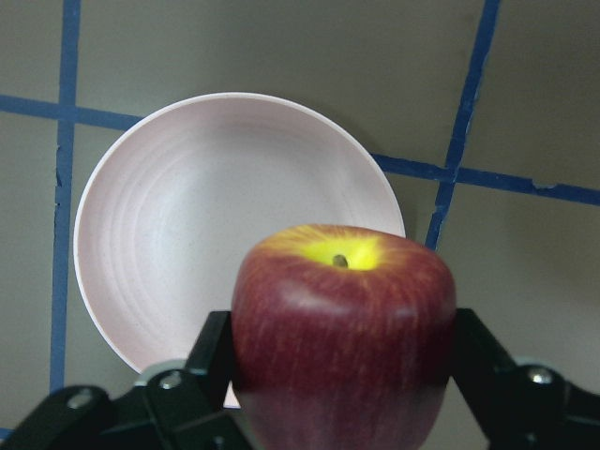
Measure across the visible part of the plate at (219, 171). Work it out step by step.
Actual span ~ 18.1 cm
Edges: (79, 286), (349, 134)
Span in pixels = sqrt((349 - 79)**2 + (286 - 134)**2) = 310 px
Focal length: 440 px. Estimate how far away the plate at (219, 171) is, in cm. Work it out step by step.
Depth = focal length * actual span / span in pixels = 440 * 18.1 / 310 = 25.7 cm
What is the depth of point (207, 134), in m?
0.258
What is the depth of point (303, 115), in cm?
24.3
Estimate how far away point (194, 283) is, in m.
0.287
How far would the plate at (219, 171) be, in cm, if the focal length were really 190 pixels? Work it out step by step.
Depth = focal length * actual span / span in pixels = 190 * 18.1 / 310 = 11.1 cm
